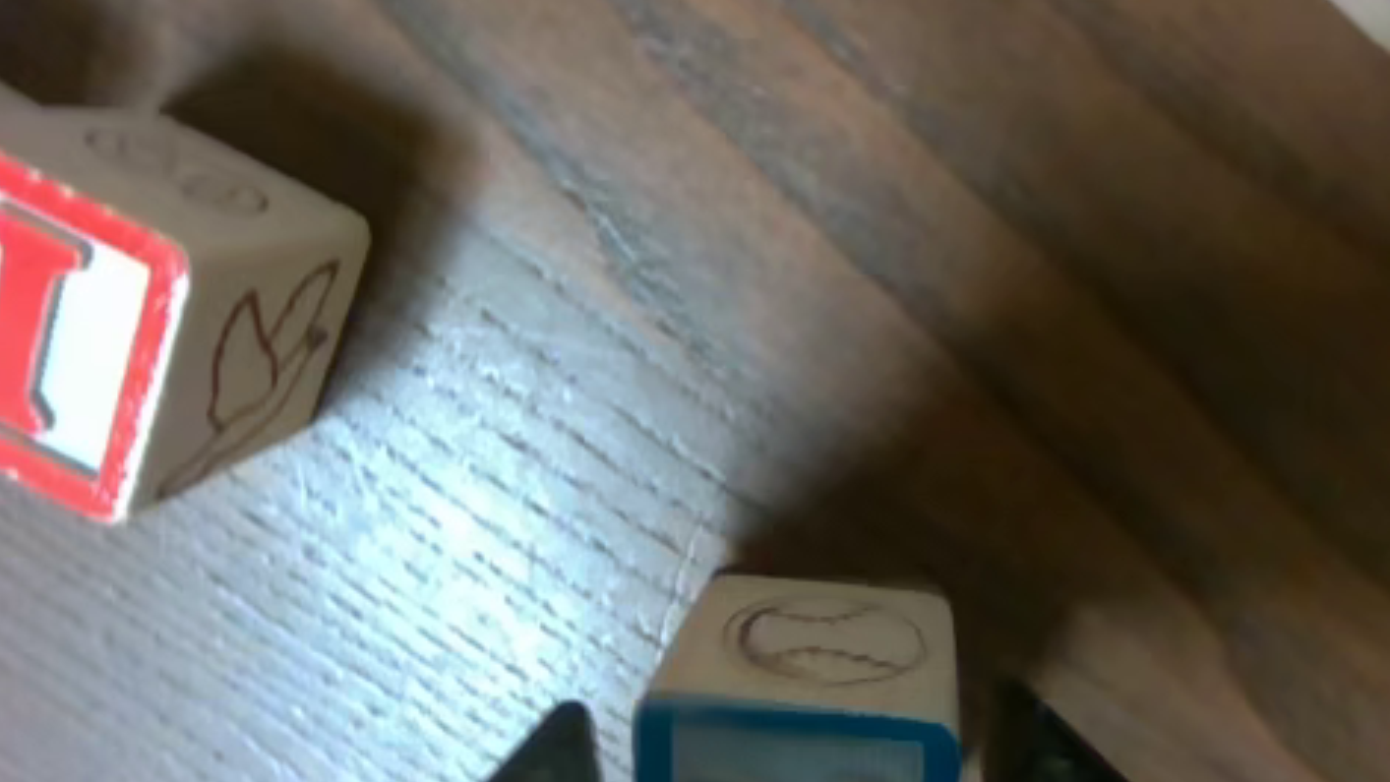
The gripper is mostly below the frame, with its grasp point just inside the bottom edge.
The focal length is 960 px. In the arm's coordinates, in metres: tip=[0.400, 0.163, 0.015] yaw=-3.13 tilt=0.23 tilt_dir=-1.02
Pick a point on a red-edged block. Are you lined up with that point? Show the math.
Red-edged block: at (22, 284)
Spot straight below the gripper: (761, 775)
Gap right in the picture ≈ -0.066 m
Gap up in the picture ≈ 0.048 m
Picture right, in the arm's axes = (cos(yaw), sin(yaw)) = (cos(-3.13), sin(-3.13)) = (-1.000, -0.012)
Picture up, in the arm's axes = (-sin(yaw), cos(yaw)) = (0.012, -1.000)
Move = gap right × picture right + gap up × picture up = -0.066 × (-1.000, -0.012) + 0.048 × (0.012, -1.000) = (0.067, -0.047) m
New position = tip + move = (0.400, 0.163) + (0.067, -0.047) = (0.467, 0.116) m
Distance to move = √(0.067² + (-0.047)²) = 0.082 m
Lined up (within 0.02 m)? 0.082 ≥ 0.02, so no
